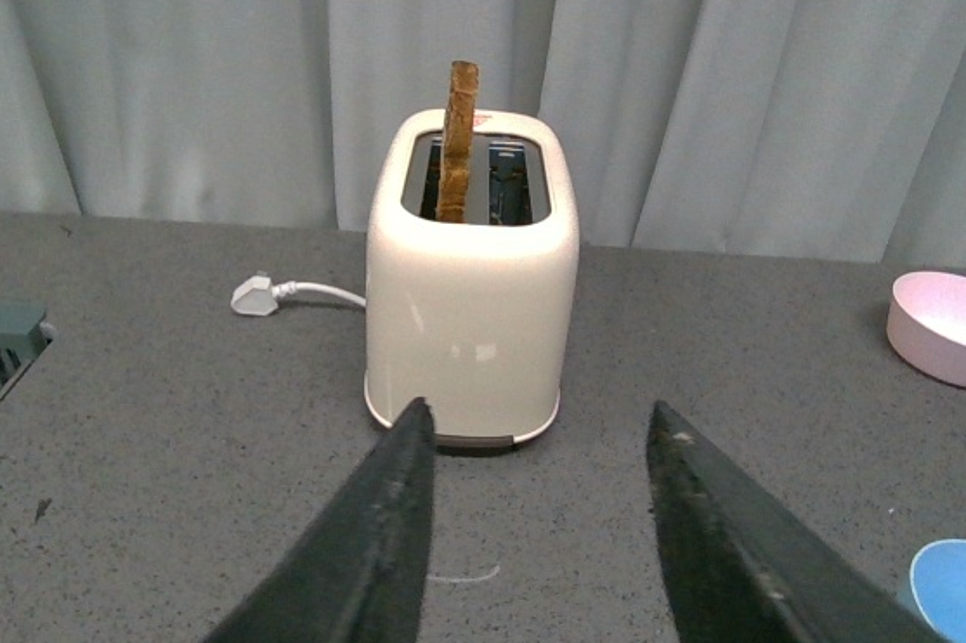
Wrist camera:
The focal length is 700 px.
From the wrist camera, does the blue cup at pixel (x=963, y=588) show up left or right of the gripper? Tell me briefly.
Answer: In this image, the blue cup at pixel (x=963, y=588) sits on the gripper's right.
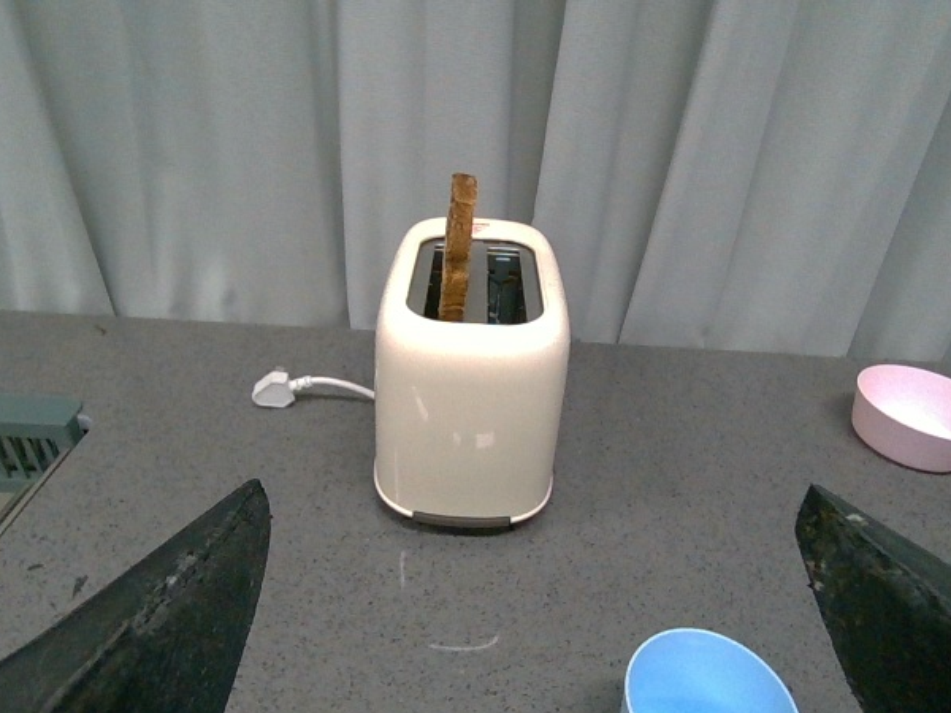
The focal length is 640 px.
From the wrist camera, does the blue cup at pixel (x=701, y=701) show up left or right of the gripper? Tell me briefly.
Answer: In this image, the blue cup at pixel (x=701, y=701) sits on the gripper's right.
